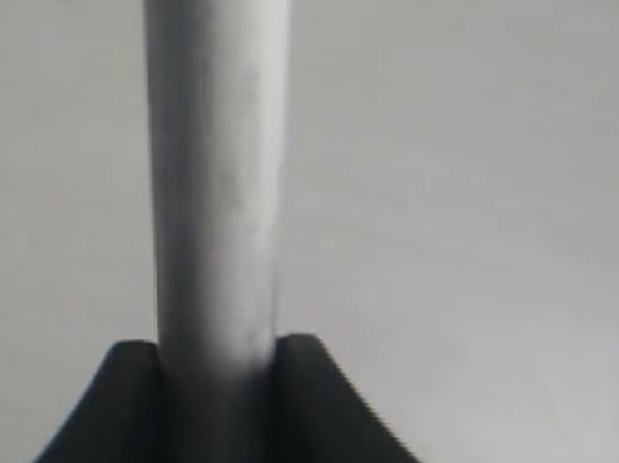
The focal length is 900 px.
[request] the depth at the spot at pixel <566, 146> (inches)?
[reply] approx. 16.5 in
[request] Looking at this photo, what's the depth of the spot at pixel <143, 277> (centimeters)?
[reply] approx. 32.6 cm
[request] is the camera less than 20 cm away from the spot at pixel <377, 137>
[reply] no
